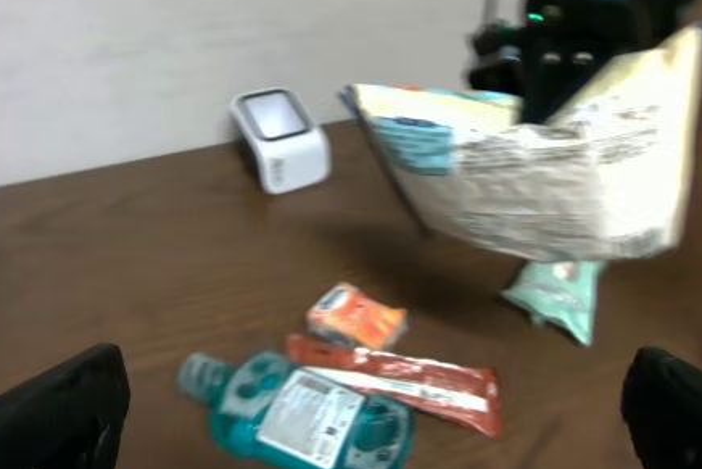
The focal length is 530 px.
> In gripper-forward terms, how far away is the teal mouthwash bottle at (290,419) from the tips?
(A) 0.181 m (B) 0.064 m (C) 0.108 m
(A) 0.181 m
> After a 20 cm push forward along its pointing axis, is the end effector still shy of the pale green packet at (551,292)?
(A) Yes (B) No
(A) Yes
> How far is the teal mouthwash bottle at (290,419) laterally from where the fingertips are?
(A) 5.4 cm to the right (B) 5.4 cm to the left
(B) 5.4 cm to the left
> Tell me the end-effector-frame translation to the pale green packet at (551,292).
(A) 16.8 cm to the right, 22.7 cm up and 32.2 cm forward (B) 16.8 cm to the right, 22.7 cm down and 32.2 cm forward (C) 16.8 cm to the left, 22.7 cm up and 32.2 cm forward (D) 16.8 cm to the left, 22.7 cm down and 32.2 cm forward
(B) 16.8 cm to the right, 22.7 cm down and 32.2 cm forward
